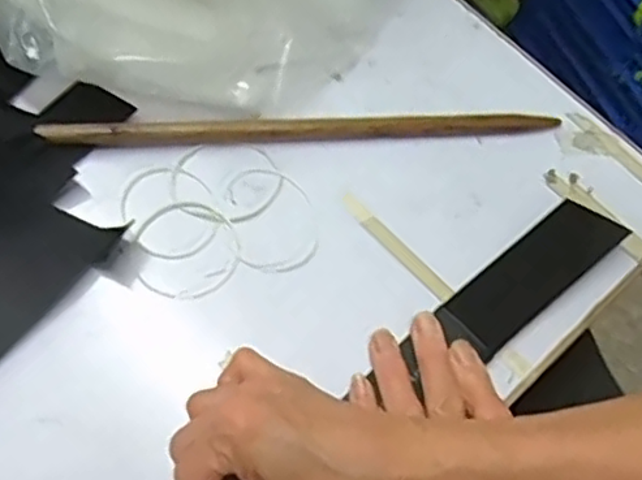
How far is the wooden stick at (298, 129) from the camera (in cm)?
45.5
